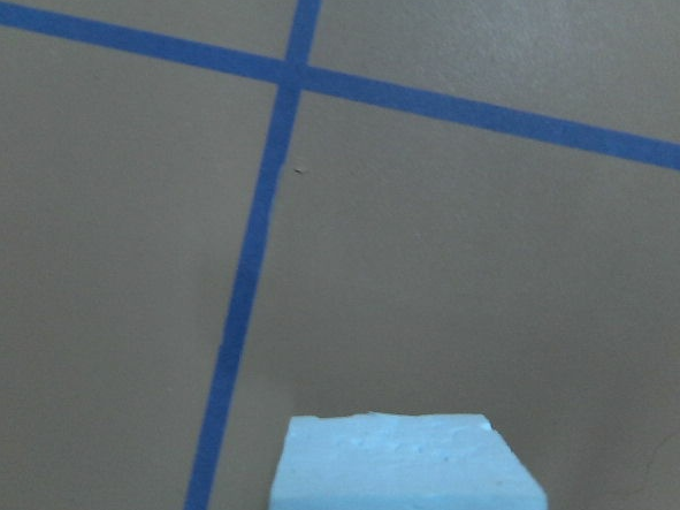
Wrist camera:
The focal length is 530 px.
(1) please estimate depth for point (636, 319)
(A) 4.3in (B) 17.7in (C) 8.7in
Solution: (C)
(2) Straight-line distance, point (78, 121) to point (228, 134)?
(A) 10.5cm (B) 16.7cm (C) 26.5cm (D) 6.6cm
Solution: (D)
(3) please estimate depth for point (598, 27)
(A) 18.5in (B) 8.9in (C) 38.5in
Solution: (B)
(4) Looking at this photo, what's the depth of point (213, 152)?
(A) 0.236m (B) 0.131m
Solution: (A)
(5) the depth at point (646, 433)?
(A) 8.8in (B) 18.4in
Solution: (A)
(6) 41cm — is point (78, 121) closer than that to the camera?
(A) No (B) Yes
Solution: (B)
